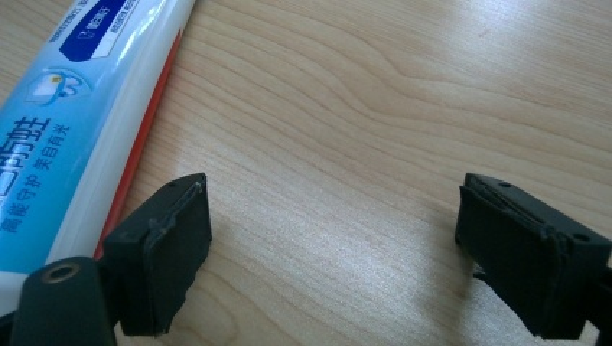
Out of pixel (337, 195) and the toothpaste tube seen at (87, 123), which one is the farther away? pixel (337, 195)
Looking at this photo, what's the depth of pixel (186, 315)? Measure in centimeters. 9.3
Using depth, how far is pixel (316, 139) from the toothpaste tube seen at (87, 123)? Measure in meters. 0.075
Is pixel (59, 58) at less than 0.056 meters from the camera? no
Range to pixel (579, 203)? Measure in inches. 4.3
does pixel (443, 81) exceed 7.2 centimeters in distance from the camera yes
